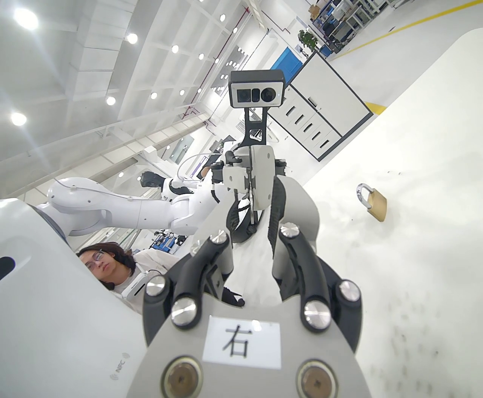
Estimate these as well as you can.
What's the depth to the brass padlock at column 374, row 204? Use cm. Its depth is about 28 centimeters.
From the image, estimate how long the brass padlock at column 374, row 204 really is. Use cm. I make the brass padlock at column 374, row 204 about 6 centimeters.
